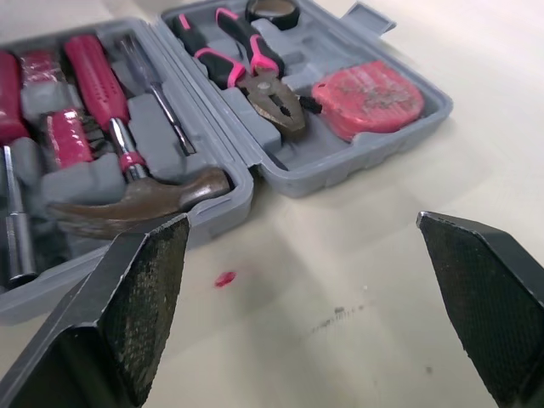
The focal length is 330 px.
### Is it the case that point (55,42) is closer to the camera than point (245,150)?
No

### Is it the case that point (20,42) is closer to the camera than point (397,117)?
No

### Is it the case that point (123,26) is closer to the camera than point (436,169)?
No

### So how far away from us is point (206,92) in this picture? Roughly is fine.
0.20 m

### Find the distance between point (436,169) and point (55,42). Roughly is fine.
0.26 m

